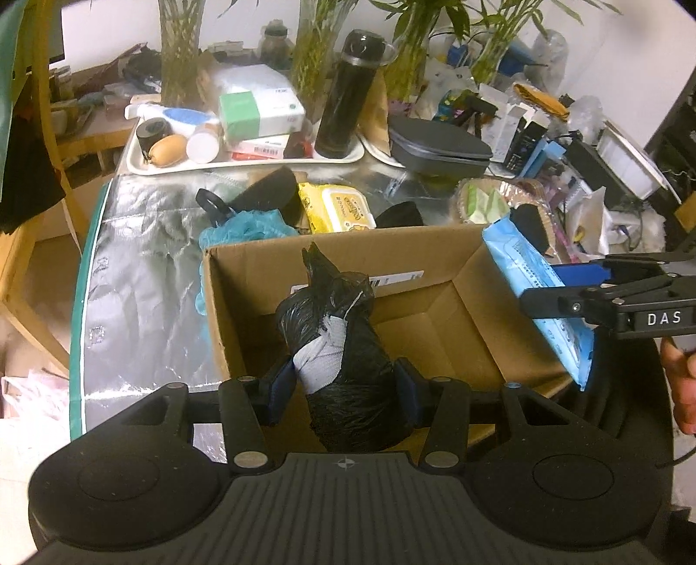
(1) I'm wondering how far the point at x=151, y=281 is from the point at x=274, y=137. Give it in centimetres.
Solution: 30.9 cm
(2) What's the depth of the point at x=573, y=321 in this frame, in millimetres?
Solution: 159 mm
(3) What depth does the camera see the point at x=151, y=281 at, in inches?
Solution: 13.2 in
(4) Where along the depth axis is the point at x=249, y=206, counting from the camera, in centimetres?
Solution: 36.2 cm
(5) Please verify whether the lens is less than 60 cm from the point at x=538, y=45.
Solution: No
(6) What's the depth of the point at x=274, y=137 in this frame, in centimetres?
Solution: 48.7 cm
